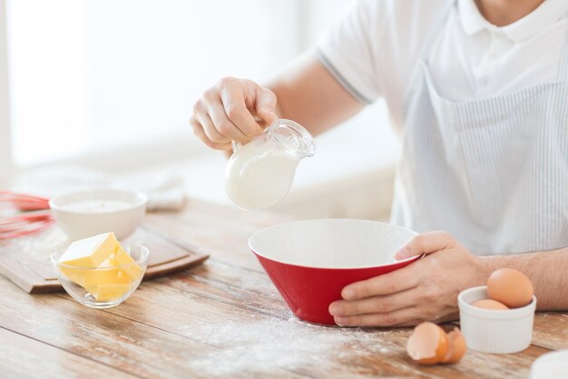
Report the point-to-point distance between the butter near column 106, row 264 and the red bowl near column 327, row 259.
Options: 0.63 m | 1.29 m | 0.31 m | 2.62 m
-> 0.31 m
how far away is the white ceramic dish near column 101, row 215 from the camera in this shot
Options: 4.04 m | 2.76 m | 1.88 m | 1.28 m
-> 1.88 m
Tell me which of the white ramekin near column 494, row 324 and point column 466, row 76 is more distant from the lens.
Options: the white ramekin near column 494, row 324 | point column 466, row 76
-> point column 466, row 76
